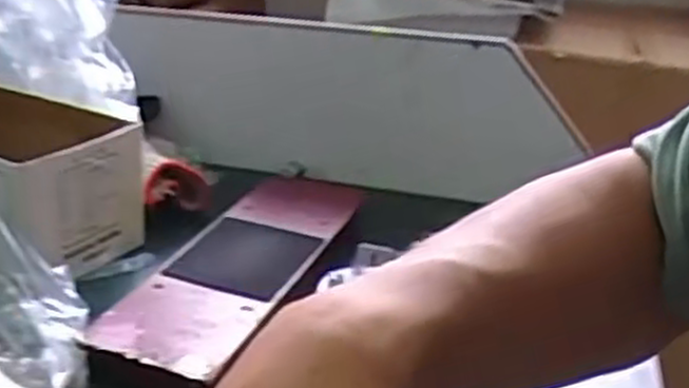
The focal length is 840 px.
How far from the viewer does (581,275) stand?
0.342 m

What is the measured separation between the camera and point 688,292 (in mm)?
357

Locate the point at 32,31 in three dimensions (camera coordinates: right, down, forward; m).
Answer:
(-0.250, -0.131, 0.657)

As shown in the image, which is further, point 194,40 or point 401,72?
point 401,72

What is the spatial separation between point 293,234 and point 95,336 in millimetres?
183

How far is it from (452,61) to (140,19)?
292mm

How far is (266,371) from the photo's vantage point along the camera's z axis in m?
0.259

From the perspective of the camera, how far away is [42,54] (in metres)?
0.656

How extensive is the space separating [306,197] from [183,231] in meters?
0.103

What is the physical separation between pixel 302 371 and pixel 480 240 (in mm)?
107

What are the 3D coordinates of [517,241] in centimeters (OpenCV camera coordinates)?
(6.5, 1.9, 33.2)

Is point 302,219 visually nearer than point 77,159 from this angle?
No

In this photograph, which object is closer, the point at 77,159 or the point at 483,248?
the point at 483,248

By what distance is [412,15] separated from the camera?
5.317ft

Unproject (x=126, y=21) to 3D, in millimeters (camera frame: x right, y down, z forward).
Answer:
(-185, -145, 703)

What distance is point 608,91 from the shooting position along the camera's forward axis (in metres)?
1.509

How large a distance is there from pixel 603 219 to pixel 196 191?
1.256 feet

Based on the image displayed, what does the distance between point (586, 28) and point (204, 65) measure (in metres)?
0.953

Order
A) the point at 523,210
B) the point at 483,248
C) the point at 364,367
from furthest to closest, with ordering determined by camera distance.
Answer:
1. the point at 523,210
2. the point at 483,248
3. the point at 364,367

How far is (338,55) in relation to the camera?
767mm

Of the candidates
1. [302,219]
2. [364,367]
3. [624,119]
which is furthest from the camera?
[624,119]

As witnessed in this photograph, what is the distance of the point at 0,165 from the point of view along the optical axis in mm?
499

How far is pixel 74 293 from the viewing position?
46.6 centimetres
